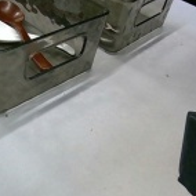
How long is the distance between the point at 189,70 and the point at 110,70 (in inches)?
4.45

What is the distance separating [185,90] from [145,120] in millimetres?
89

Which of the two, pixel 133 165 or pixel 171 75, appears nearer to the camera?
pixel 133 165

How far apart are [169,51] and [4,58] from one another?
0.28 m

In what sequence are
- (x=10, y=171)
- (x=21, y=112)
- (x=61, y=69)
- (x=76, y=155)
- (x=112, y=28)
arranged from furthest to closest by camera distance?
(x=112, y=28) → (x=61, y=69) → (x=21, y=112) → (x=76, y=155) → (x=10, y=171)

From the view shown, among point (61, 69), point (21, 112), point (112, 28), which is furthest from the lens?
point (112, 28)

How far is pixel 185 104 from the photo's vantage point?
1.216 feet

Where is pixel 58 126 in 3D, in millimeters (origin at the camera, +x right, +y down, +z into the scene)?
(-39, 28, 294)

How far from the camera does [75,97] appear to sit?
333 mm

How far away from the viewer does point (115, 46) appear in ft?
1.34

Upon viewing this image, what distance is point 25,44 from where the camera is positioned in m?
0.25

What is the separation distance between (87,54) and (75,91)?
0.150 ft

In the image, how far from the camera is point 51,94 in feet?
1.07

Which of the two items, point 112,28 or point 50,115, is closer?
point 50,115

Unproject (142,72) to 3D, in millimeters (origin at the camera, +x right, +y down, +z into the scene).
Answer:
(55, -32, 402)

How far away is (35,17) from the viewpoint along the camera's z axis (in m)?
0.41

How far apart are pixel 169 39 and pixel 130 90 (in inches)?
6.30

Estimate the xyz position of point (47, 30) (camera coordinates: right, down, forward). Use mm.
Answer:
(-69, -91, 406)

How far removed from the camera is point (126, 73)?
0.39m

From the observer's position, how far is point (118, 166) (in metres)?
0.28

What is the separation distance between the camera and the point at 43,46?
0.28 metres

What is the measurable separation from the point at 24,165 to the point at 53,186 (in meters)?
0.03

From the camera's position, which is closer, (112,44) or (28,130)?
(28,130)
